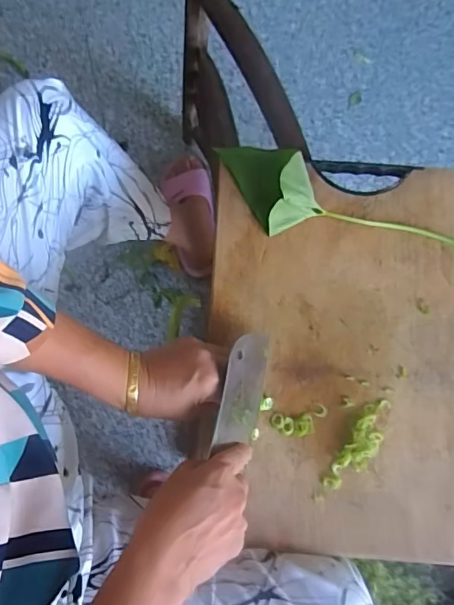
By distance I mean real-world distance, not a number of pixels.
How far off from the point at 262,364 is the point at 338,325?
0.323 ft

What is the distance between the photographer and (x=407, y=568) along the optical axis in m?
0.76

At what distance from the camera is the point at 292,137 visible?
1.904ft

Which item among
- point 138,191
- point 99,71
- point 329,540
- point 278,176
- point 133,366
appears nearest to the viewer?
point 133,366

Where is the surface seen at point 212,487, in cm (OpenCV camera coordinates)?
(-1.1, 13.5, 33.6)

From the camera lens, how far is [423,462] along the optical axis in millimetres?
470

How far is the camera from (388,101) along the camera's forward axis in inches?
41.34

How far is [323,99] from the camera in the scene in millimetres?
1042

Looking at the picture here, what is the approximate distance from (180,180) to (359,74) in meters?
0.46

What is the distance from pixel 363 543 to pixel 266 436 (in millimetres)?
134

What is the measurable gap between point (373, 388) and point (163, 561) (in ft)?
0.90

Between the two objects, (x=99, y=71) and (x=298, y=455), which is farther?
(x=99, y=71)

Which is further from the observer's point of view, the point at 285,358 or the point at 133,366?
the point at 285,358

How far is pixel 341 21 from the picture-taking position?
1108mm

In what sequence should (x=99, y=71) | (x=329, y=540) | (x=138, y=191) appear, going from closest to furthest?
(x=329, y=540) < (x=138, y=191) < (x=99, y=71)

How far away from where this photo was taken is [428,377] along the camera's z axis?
19.12 inches

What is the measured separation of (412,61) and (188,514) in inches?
41.75

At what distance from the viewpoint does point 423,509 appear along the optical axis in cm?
45.6

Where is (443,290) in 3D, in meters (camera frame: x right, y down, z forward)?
(0.218, -0.008, 0.518)

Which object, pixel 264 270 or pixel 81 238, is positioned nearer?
pixel 264 270

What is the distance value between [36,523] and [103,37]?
1023mm

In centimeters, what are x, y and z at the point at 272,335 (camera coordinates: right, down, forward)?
(4.4, 3.6, 49.0)

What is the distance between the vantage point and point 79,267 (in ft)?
2.93
